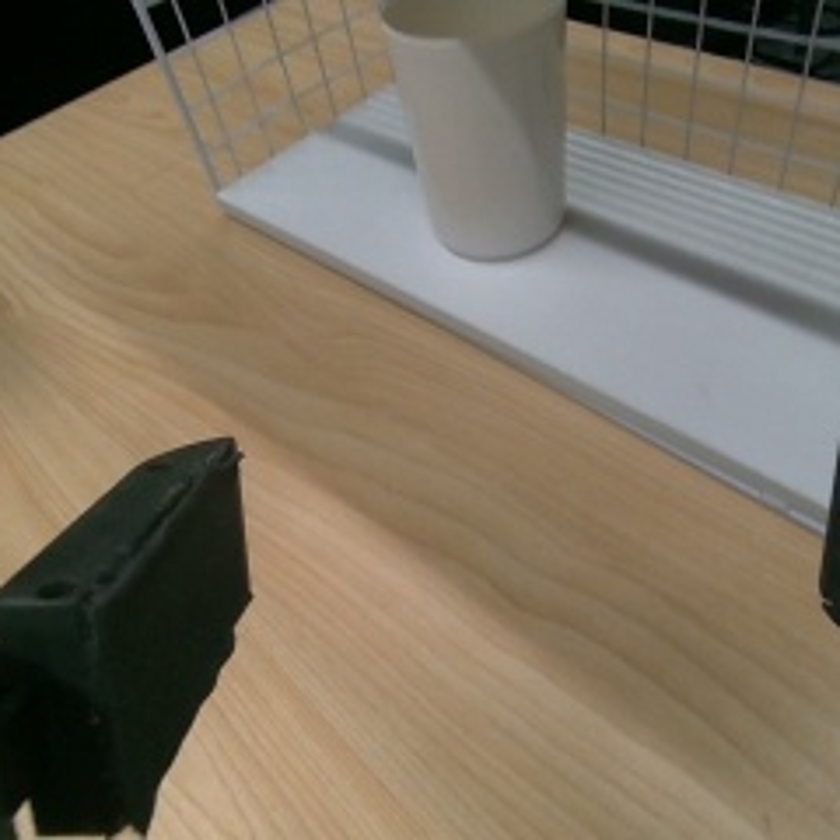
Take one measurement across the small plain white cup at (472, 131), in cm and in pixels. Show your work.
True size ≈ 6.4 cm
Edges: (411, 131), (565, 131)
Size in the image = 565 − 411 = 154 px
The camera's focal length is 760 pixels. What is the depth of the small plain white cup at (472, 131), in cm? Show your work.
Distance from the camera = focal length × true size / size in the image = 760 × 6.4 / 154 = 31.6 cm
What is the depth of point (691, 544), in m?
0.27
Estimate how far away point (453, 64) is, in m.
0.28
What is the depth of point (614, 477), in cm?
28.7
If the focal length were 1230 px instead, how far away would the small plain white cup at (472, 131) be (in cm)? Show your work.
Distance from the camera = focal length × true size / size in the image = 1230 × 6.4 / 154 = 51.1 cm
